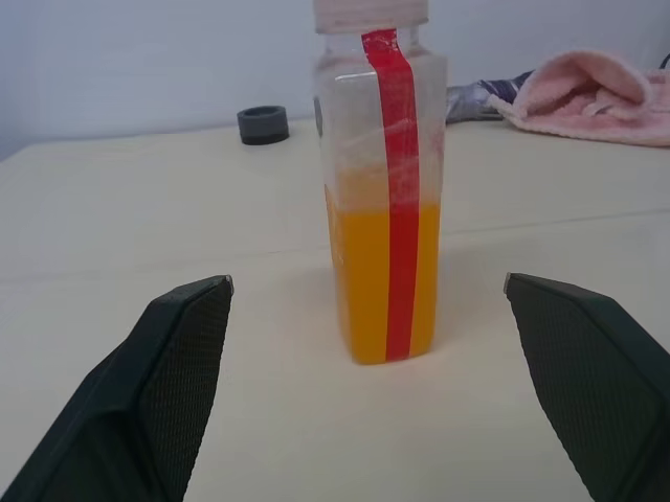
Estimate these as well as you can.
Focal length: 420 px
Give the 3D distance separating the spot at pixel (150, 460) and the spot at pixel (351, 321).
about 13.0 cm
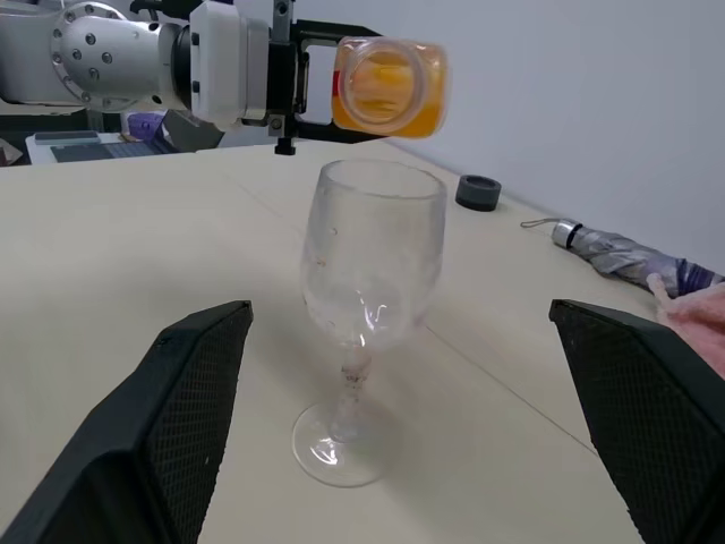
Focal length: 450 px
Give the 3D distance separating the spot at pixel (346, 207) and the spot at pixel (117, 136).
about 112.0 cm
